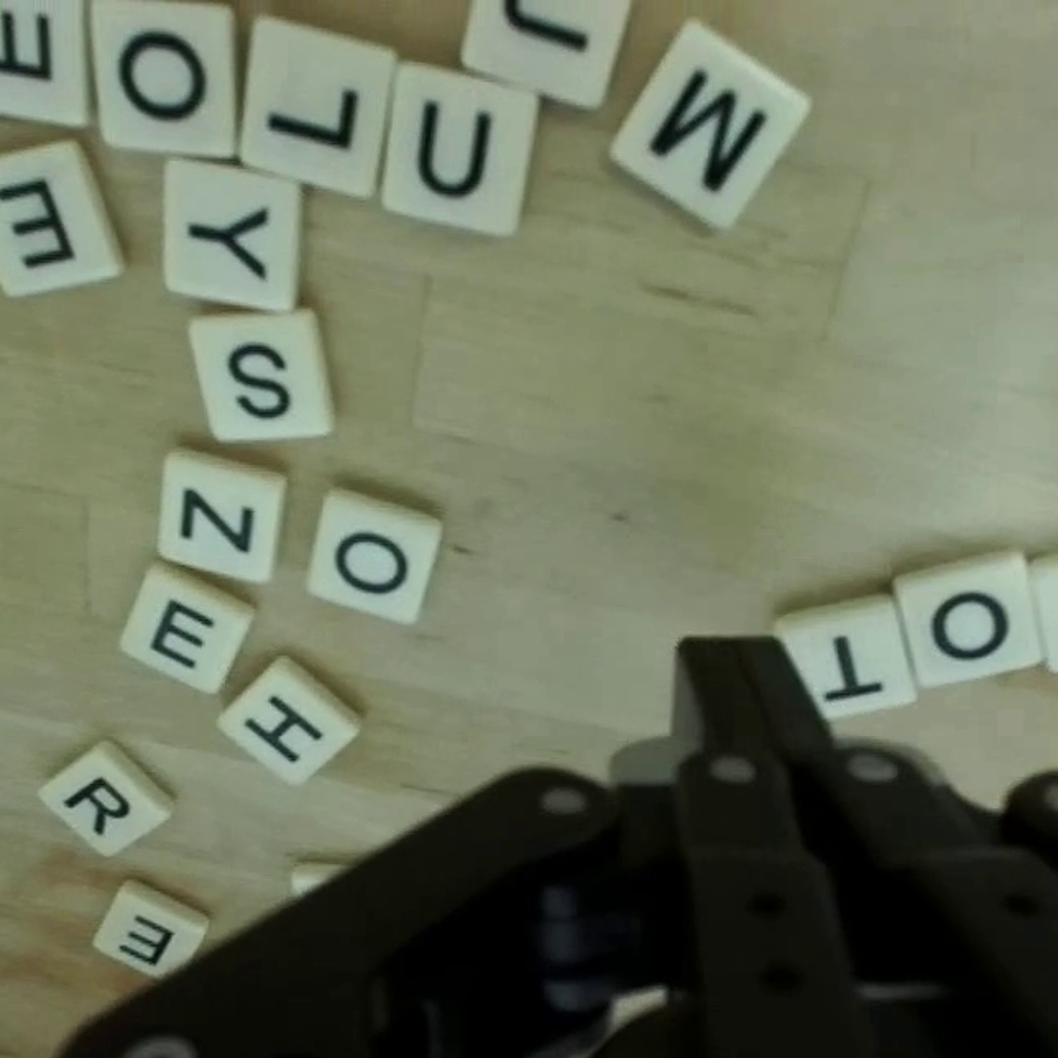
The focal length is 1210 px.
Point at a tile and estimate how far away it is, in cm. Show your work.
Location: (720, 112)
Opposite edges: (646, 85), (771, 168)
Span in pixels = sqrt((771 - 646)**2 + (168 - 85)**2) = 150 px
Actual span ~ 1.9 cm
Depth = focal length * actual span / span in pixels = 1210 * 1.9 / 150 = 15.3 cm
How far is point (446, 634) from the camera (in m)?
0.199
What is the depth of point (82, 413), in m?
0.188
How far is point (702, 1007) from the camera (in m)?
0.084
